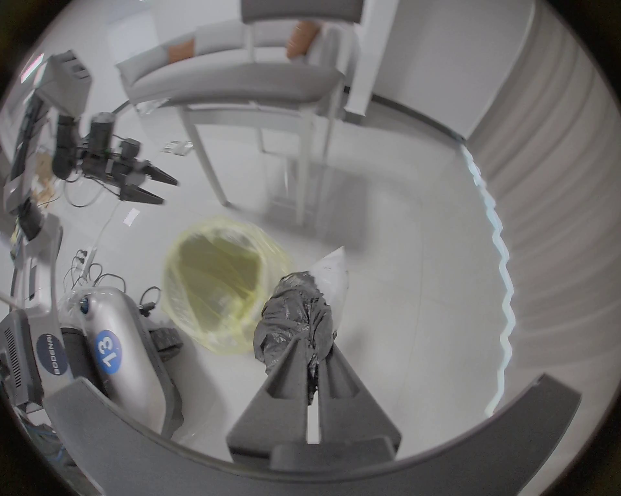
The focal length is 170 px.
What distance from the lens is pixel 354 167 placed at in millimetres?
793

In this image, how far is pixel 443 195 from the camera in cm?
80.4

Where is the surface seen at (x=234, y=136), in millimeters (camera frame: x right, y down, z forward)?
(-456, -676, 841)

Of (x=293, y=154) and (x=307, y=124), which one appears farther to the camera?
(x=293, y=154)

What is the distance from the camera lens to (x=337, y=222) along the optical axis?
0.65 m

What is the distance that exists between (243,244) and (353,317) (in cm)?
40.0

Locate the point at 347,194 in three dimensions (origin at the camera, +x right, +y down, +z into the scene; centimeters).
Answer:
(16.2, -24.0, 71.2)

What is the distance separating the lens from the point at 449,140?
1217 mm

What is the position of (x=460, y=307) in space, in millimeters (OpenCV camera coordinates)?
(640, 252, 543)

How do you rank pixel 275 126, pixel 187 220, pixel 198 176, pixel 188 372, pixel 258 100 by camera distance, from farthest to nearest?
pixel 198 176 → pixel 187 220 → pixel 188 372 → pixel 275 126 → pixel 258 100

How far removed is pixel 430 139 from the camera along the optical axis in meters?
1.11

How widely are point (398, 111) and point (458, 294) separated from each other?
1750 millimetres

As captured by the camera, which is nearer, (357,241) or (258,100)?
(258,100)

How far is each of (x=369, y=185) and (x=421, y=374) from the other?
821 mm

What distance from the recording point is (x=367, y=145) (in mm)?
898

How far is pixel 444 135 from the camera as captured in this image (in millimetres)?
1245

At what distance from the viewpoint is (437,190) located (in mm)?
817

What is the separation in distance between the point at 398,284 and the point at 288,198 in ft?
1.78

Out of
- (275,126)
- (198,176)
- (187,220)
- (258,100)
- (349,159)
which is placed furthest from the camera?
(349,159)

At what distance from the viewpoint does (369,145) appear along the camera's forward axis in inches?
35.44

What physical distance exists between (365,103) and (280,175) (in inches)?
31.79

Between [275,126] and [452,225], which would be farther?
[452,225]

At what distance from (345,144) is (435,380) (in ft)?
3.99
